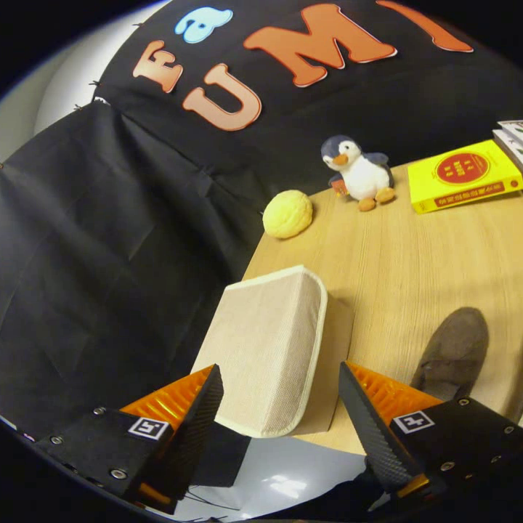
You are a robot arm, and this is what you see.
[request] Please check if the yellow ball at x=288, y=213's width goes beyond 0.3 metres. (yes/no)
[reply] no
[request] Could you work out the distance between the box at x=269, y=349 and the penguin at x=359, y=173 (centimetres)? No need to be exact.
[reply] approx. 52 centimetres
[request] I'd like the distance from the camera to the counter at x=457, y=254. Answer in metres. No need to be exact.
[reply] approx. 0.33 metres
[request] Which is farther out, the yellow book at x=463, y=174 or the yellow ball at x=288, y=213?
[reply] the yellow ball
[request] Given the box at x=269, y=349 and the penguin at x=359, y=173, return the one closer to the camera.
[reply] the box
